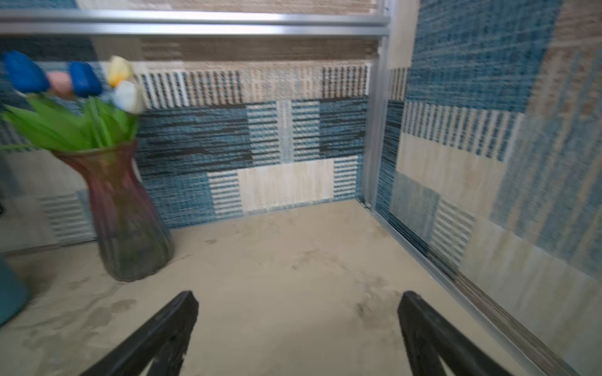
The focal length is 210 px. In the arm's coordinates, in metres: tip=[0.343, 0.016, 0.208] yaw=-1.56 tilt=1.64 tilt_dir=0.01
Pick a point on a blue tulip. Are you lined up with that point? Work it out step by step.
Blue tulip: pixel (86, 84)
Going straight down, the gripper lands: below the image
Gap right in the image ~ -0.291 m
Gap up in the image ~ 0.262 m
Image right, in the arm's axes = (cos(yaw), sin(yaw)) = (cos(-1.56), sin(-1.56)) = (0.011, -1.000)
Image up, in the arm's axes = (-sin(yaw), cos(yaw)) = (1.000, 0.011)
Move = gap right * image right + gap up * image up = -0.291 * (0.011, -1.000) + 0.262 * (1.000, 0.011) = (0.259, 0.294) m
Goal = tip + move = (0.343, 0.016) + (0.259, 0.294) = (0.602, 0.310) m
Length of the move = sqrt(0.259**2 + 0.294**2) = 0.392 m
Lined up (within 0.02 m)? 0.392 >= 0.02, so no
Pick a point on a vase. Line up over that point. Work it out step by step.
Vase: pixel (132, 234)
Going straight down, the gripper lands: below the image
Gap right in the image ~ -0.270 m
Gap up in the image ~ 0.223 m
Image right, in the arm's axes = (cos(yaw), sin(yaw)) = (cos(-1.56), sin(-1.56)) = (0.011, -1.000)
Image up, in the arm's axes = (-sin(yaw), cos(yaw)) = (1.000, 0.011)
Move = gap right * image right + gap up * image up = -0.270 * (0.011, -1.000) + 0.223 * (1.000, 0.011) = (0.220, 0.272) m
Goal = tip + move = (0.343, 0.016) + (0.220, 0.272) = (0.563, 0.288) m
Length of the move = sqrt(0.220**2 + 0.272**2) = 0.350 m
Lined up before moving (within 0.02 m)? 0.350 >= 0.02, so no
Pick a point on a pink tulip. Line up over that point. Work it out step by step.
Pink tulip: pixel (59, 79)
Going straight down, the gripper lands: below the image
Gap right in the image ~ -0.312 m
Gap up in the image ~ 0.249 m
Image right, in the arm's axes = (cos(yaw), sin(yaw)) = (cos(-1.56), sin(-1.56)) = (0.011, -1.000)
Image up, in the arm's axes = (-sin(yaw), cos(yaw)) = (1.000, 0.011)
Move = gap right * image right + gap up * image up = -0.312 * (0.011, -1.000) + 0.249 * (1.000, 0.011) = (0.246, 0.315) m
Goal = tip + move = (0.343, 0.016) + (0.246, 0.315) = (0.589, 0.331) m
Length of the move = sqrt(0.246**2 + 0.315**2) = 0.400 m
Lined up before moving (within 0.02 m)? 0.400 >= 0.02, so no
